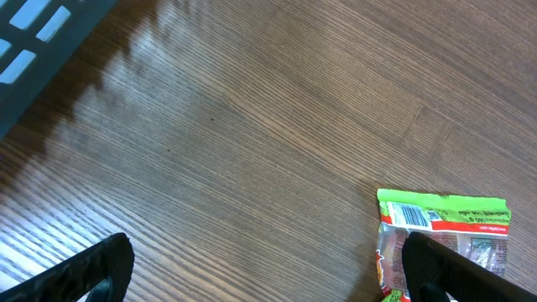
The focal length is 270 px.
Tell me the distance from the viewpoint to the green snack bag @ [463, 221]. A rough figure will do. From where the picture was taken, the green snack bag @ [463, 221] is about 10 inches away.
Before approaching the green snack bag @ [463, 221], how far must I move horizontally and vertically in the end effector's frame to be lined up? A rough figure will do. The sideways and vertical offset from the gripper's axis to the green snack bag @ [463, 221] is 7 inches right and 4 inches down.
